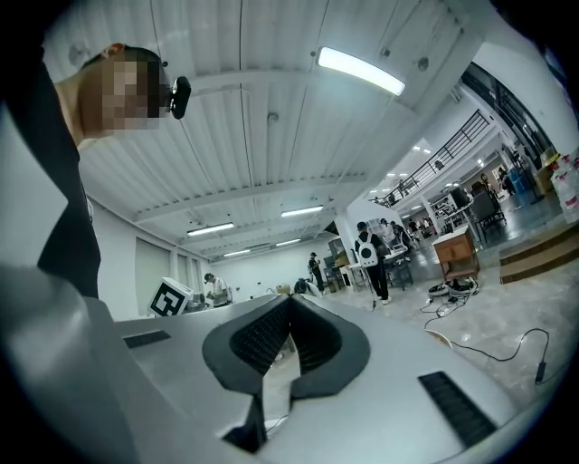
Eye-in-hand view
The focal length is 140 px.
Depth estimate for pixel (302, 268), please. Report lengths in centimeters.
About 505 centimeters.
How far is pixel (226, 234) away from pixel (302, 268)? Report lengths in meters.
roughly 3.01 meters
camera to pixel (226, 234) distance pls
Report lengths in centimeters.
About 419 centimeters.
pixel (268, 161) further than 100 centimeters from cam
Yes.
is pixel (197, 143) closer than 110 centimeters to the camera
No.
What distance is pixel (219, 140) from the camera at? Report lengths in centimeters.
154 centimeters.
